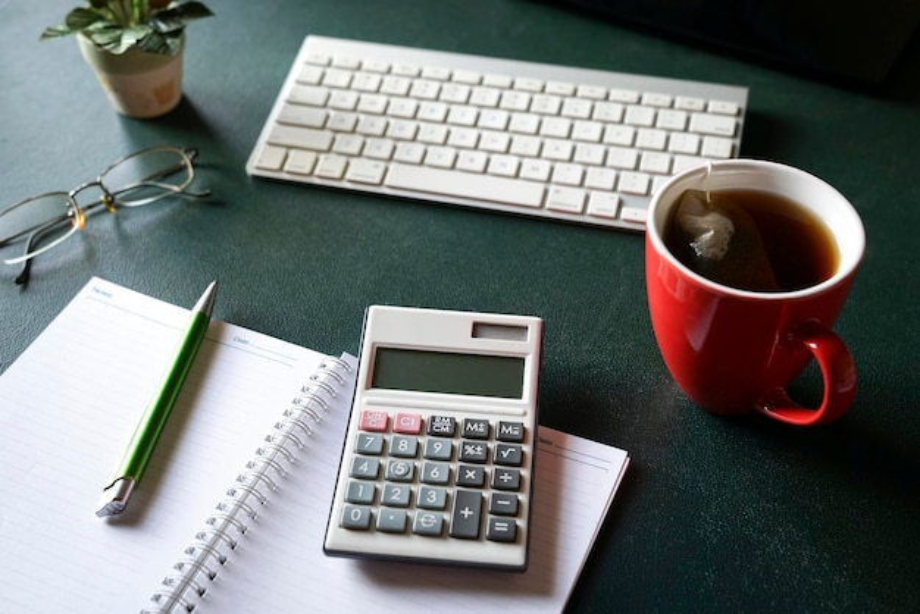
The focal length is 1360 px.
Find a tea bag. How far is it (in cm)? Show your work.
Position in the image: (723, 241)
Edges: (682, 194), (766, 290)
Size in the image = √((766 - 682)² + (290 - 194)²) = 128 px
Actual size ≈ 5.7 cm
Depth = focal length × actual size / size in the image = 1360 × 5.7 / 128 = 60.6 cm
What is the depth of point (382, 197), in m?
0.76
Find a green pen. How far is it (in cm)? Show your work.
Position in the image: (157, 409)
Edges: (108, 514), (216, 282)
Size in the image = √((216 - 108)² + (514 - 282)²) = 256 px
Actual size ≈ 12.0 cm
Depth = focal length × actual size / size in the image = 1360 × 12.0 / 256 = 63.8 cm
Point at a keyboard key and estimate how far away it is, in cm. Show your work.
Position in the image: (466, 185)
Edges: (387, 175), (543, 196)
Size in the image = √((543 - 387)² + (196 - 175)²) = 157 px
Actual size ≈ 8.6 cm
Depth = focal length × actual size / size in the image = 1360 × 8.6 / 157 = 74.5 cm
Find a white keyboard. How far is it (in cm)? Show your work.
Position in the image: (490, 132)
Edges: (269, 119), (737, 146)
Size in the image = √((737 - 269)² + (146 - 119)²) = 469 px
Actual size ≈ 26.6 cm
Depth = focal length × actual size / size in the image = 1360 × 26.6 / 469 = 77.1 cm
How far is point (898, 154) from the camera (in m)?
0.78
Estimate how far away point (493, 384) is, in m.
0.63
